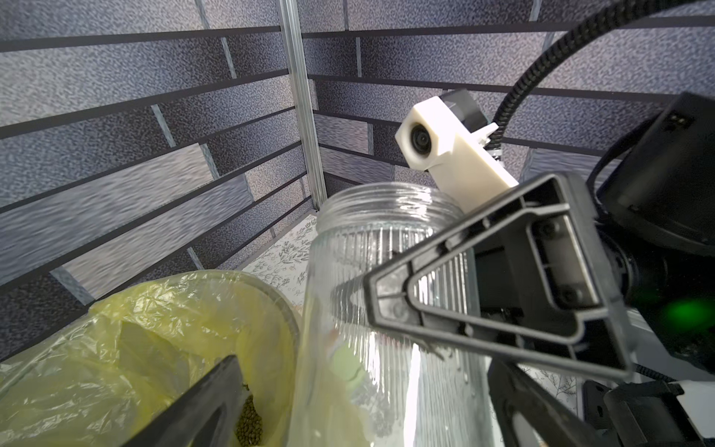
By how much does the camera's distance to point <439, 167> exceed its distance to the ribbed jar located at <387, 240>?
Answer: Roughly 6.9 cm farther from the camera.
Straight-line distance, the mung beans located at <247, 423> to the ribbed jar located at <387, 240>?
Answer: Estimated: 33.9 cm.
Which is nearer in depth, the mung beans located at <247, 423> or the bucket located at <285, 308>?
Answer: The bucket sits closer.
